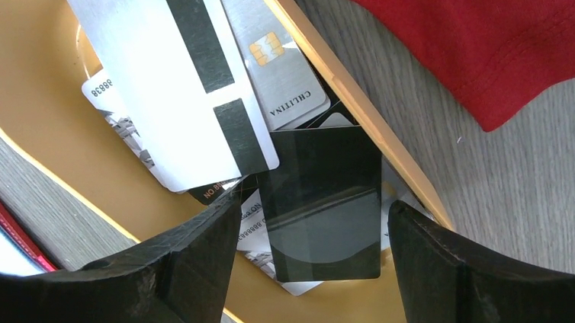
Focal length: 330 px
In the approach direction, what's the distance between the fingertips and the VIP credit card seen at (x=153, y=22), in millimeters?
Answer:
31mm.
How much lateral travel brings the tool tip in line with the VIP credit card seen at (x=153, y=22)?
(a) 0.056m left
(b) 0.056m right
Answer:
a
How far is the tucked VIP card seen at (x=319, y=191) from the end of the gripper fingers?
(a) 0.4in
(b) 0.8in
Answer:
a
